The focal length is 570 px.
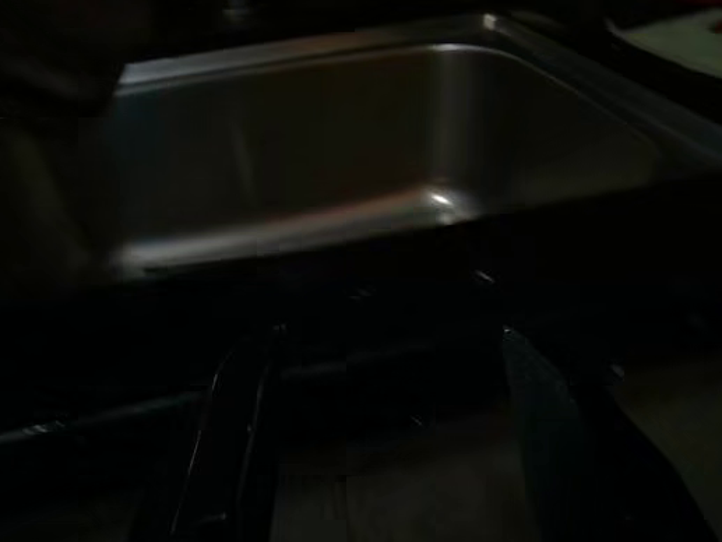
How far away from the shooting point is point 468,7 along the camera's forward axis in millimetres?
590

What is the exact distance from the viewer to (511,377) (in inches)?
4.27

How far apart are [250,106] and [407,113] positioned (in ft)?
0.532

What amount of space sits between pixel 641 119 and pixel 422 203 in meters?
0.266

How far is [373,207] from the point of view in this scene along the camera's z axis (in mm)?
646

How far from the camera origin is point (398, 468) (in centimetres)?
25.0

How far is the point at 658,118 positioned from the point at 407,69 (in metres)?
0.253

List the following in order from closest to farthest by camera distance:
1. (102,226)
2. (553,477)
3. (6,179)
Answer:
(553,477), (6,179), (102,226)

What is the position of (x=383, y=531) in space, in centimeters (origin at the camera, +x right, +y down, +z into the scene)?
(1.0, 12.1, 26.8)

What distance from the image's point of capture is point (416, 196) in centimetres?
64.5

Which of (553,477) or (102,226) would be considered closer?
(553,477)

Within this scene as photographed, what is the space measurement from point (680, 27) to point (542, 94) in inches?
4.37

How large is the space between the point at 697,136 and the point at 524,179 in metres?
0.178

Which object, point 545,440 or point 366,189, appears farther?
point 366,189

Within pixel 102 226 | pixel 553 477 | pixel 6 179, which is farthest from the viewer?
pixel 102 226

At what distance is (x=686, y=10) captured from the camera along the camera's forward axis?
1.552 ft

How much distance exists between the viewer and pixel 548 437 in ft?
0.291

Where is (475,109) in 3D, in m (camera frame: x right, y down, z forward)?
(0.115, -0.164, 0.571)

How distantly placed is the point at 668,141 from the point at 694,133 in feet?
0.054

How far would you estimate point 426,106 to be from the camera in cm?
59.1

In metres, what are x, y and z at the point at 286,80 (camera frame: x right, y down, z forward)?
(-0.074, -0.191, 0.559)

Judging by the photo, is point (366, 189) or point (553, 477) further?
point (366, 189)

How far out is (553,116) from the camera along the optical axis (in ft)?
1.617
